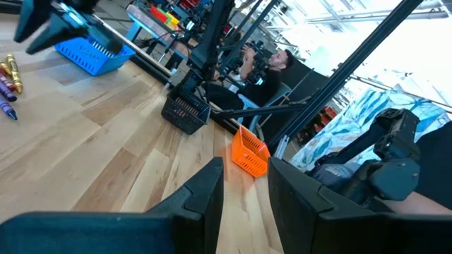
<question>Compared with the left side of the image, does the right side show more or less of the yellow crayon near (11, 56)?</question>
<answer>less</answer>
<question>If this photo were placed immediately to the left of another photo, would the yellow crayon near (11, 56) be closer to the join than to this photo's outer edge?</question>
<answer>no</answer>
<question>If the red crayon near (11, 88) were shoved to the left across the picture, would it head toward the middle or the edge?</question>
<answer>the edge</answer>
<question>Measured horizontally, which side edge of the photo is a shorter distance from the purple crayon near (13, 116): right or left?</question>
<answer>left</answer>
<question>If the camera pans left, does the purple crayon near (13, 116) leave the frame earlier or later than whatever is at the centre right now?</question>
<answer>later</answer>
